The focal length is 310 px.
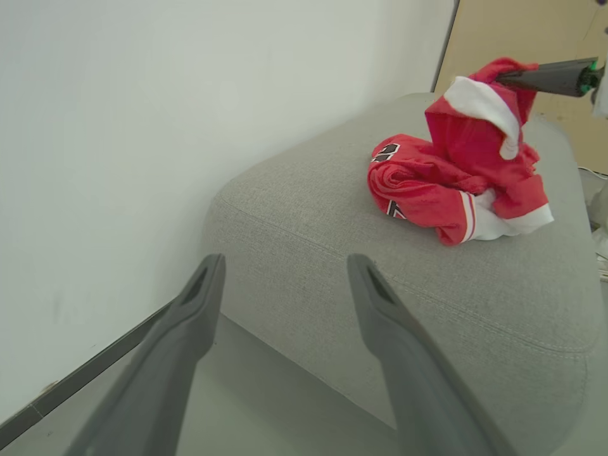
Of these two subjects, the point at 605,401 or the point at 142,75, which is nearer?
the point at 142,75

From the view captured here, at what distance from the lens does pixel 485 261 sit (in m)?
0.341

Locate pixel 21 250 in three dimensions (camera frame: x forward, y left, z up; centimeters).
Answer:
(36.9, 35.7, -2.9)

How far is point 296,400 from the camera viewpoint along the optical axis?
1.786 ft

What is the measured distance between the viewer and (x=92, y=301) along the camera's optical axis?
19.08 inches

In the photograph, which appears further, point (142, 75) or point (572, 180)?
point (572, 180)

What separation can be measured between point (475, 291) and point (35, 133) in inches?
20.26

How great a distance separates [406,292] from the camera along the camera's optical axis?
33.9 centimetres

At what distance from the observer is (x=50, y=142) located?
0.351 m

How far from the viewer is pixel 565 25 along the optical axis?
122.5 centimetres

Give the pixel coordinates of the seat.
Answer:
(394, 278)

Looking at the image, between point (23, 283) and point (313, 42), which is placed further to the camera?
point (313, 42)

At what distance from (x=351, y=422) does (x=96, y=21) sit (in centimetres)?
67.8

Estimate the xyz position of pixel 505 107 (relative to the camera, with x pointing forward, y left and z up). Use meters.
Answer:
(0.278, -0.182, 0.108)

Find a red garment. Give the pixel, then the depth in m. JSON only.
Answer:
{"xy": [477, 126], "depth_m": 0.305}

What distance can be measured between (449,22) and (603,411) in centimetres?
154.5

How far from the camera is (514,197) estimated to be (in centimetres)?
32.0

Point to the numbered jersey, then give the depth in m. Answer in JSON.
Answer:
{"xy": [413, 183], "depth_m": 0.338}

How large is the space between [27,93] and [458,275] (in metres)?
0.506

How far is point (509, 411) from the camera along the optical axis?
0.305 m
